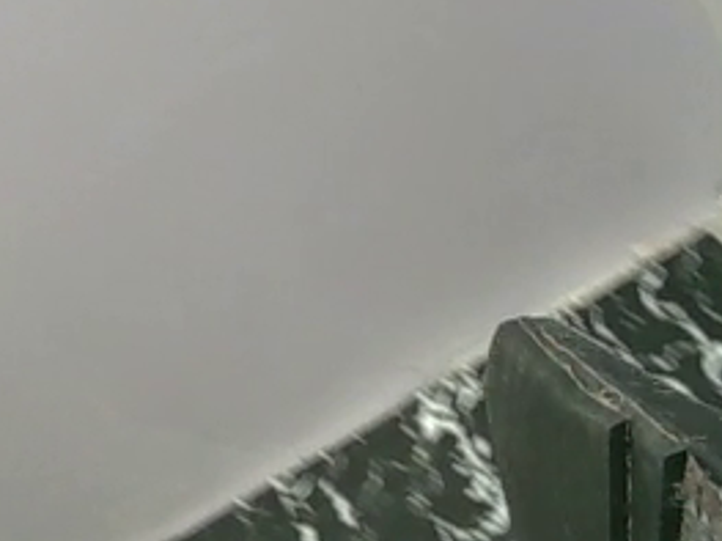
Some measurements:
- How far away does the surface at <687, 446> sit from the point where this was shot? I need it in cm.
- approx. 10 centimetres
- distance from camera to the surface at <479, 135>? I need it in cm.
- approx. 81 centimetres
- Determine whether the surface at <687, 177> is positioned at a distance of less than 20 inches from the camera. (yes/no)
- no
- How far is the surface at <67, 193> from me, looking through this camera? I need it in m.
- approx. 0.76 metres
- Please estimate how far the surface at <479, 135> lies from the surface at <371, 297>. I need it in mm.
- approx. 152 millimetres
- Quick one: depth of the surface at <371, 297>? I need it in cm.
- approx. 86 centimetres
